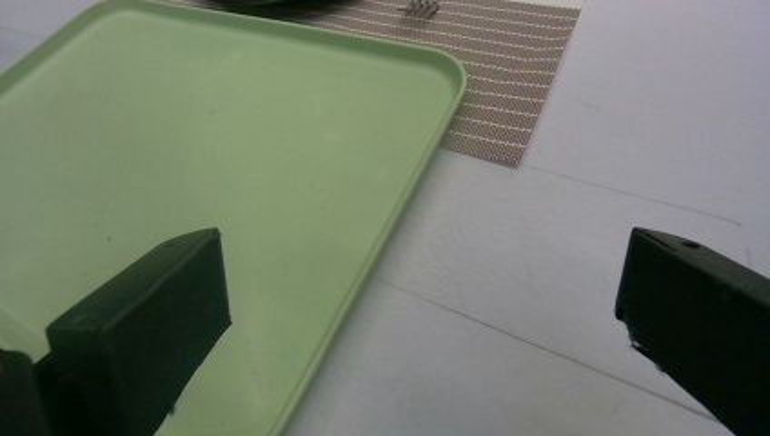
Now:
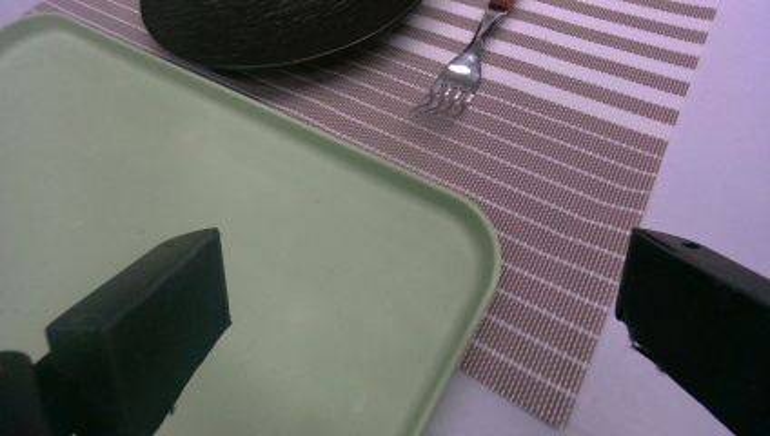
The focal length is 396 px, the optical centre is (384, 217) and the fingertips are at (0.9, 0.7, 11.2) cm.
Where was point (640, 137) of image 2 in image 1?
[559, 10]
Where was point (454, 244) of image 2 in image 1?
[436, 83]
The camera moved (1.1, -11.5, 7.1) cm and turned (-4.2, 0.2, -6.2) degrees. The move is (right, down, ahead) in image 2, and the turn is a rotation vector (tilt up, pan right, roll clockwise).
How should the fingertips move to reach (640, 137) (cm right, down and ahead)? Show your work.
Same point in image 1: (559, 10)
Lens distortion: small
With the camera's turn undone = (559, 10) rotated by (4.2, -0.2, 6.2) degrees = (588, -7)
Shift in y = -7 - 137 = -144 px
Pixels from centre = -7 - 217 = -224 px
Depth = (focal length · move down - pixels from centre · move ahead) / shift = (396 · (-11.5) - (-224) · 7.1) / (-144) = (-4554 - (-1590.4)) / (-144) = -2963.6 / (-144) = 20.6 cm
Right of the camera = (x - centre x) · depth / focal length = (640 - 384) · 20.6 / 396 = 13.3 cm
Down from the camera = (y - centre y) · depth / focal length = (137 - 217) · 20.6 / 396 = -4.2 cm
From the fingertips = (right, down, depth) - fingertips = (13.3, -4.2, 20.6) - (0.9, 0.7, 11.2) = (12.4, -4.9, 9.4) cm
Between the fingers? no
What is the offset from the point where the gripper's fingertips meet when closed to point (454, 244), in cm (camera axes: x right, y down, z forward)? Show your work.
Same point in image 1: (436, 83)
Lens distortion: small
With the camera's turn undone = (436, 83) rotated by (4.2, -0.2, 6.2) degrees = (452, 56)
Shift in y = 56 - 244 = -188 px
Pixels from centre = 56 - 217 = -161 px
Depth = (focal length · move down - pixels from centre · move ahead) / shift = (396 · (-11.5) - (-161) · 7.1) / (-188) = (-4554 - (-1143.1)) / (-188) = -3410.9 / (-188) = 18.1 cm
Right of the camera = (x - centre x) · depth / focal length = (454 - 384) · 18.1 / 396 = 3.2 cm
Down from the camera = (y - centre y) · depth / focal length = (244 - 217) · 18.1 / 396 = 1.2 cm
From the fingertips = (right, down, depth) - fingertips = (3.2, 1.2, 18.1) - (0.9, 0.7, 11.2) = (2.3, 0.5, 6.9) cm
Between the fingers? no
